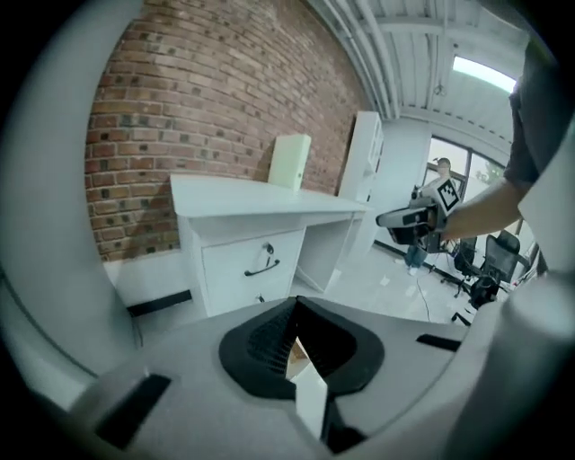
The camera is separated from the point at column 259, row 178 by thirty-three inches.
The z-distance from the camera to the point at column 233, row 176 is twenty-eight inches.
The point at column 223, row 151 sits twenty-four inches from the camera.
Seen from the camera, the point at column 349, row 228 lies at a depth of thirty-three inches.
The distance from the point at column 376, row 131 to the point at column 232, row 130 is seventy-two inches.
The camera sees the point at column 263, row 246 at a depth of thirteen inches.
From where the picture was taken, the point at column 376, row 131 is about fifty-five inches away.
